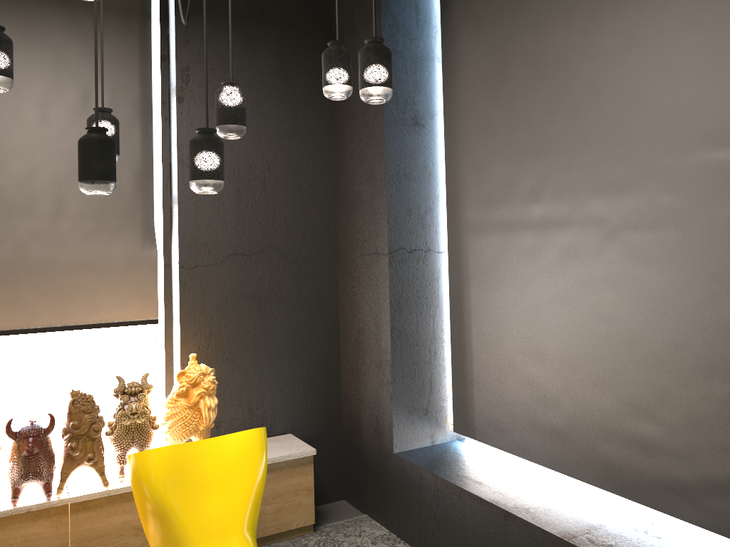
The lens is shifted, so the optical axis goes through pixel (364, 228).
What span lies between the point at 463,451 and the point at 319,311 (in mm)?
1320

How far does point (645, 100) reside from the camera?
9.14ft

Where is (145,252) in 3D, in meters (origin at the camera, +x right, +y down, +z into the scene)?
(-1.40, 0.16, 4.03)

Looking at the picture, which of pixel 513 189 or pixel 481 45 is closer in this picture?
pixel 513 189

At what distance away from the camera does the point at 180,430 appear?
3.45m

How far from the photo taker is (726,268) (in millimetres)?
2473

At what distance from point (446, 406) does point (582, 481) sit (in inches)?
42.7

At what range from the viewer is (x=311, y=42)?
4.44 meters

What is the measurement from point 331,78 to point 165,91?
6.63 feet

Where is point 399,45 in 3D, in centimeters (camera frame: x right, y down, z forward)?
(22, -115, 398)

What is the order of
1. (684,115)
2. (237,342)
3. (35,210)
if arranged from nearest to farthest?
1. (684,115)
2. (35,210)
3. (237,342)

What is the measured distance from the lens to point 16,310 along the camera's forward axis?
367 cm

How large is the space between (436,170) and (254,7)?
165 cm

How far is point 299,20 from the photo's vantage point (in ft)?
14.4

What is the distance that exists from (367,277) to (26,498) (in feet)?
7.26

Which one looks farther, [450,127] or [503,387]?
[450,127]

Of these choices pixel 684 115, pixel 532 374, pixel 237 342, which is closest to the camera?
pixel 684 115

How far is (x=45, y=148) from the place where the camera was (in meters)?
3.78

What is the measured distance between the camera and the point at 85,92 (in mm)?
3904

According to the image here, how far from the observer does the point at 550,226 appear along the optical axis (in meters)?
3.28

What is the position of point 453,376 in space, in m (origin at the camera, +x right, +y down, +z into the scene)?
(0.56, 0.94, 4.00)

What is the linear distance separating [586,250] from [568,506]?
1218mm

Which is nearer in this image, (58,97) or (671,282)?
(671,282)
